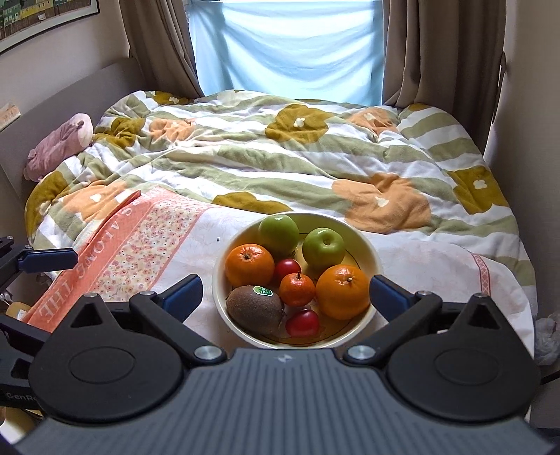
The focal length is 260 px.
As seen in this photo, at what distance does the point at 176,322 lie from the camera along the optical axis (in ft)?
0.229

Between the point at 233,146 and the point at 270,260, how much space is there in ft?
2.229

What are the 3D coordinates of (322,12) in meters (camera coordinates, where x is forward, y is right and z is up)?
(1.084, 0.212, 1.093)

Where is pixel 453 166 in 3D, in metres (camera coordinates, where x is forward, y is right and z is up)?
(0.793, 0.620, 0.179)

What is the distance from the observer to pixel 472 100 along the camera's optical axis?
3.122 feet

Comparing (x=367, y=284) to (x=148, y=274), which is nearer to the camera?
(x=367, y=284)

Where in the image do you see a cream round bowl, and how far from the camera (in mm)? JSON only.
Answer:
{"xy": [376, 257], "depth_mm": 302}

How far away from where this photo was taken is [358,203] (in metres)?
0.666

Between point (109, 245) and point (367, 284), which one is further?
point (109, 245)

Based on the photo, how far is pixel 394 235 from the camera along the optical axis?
610 mm

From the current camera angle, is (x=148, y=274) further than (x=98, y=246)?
No

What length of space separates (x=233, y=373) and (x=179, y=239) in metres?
0.377

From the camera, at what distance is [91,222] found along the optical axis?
2.300ft

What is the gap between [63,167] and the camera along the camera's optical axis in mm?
797

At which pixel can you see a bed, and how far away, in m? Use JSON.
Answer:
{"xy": [490, 280], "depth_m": 0.279}

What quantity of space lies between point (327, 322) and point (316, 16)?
1466mm

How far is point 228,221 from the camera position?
416 mm

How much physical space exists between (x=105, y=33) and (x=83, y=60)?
24.9 cm

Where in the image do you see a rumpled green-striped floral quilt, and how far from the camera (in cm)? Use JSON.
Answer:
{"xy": [280, 157], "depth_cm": 84.8}

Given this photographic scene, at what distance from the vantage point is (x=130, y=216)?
437 mm
